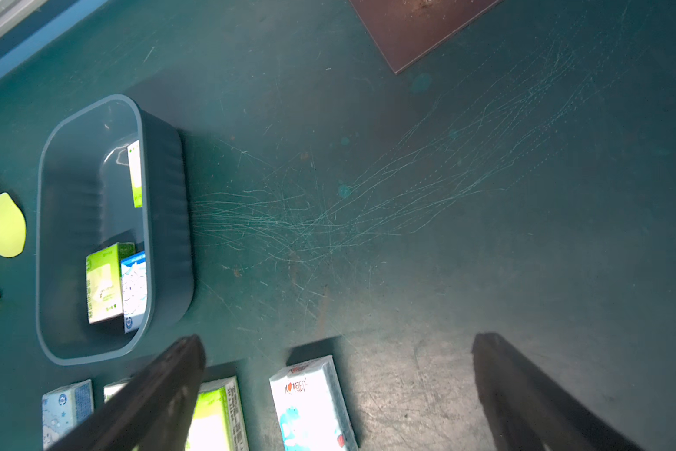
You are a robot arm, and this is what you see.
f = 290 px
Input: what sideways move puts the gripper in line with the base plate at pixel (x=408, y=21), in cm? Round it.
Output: Approximately 7 centimeters right.
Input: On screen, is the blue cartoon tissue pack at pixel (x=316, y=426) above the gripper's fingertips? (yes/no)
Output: No.
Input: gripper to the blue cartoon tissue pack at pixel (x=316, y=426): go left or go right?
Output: My answer: left.
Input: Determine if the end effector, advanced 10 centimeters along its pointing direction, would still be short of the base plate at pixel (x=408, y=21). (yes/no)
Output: Yes
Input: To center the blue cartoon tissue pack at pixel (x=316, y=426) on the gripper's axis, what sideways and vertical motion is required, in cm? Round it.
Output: Move the gripper 1 centimeter left and 17 centimeters down.
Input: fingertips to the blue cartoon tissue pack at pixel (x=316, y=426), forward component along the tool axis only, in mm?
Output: Still 69 millimeters.
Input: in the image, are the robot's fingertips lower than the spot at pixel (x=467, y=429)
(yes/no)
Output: No.
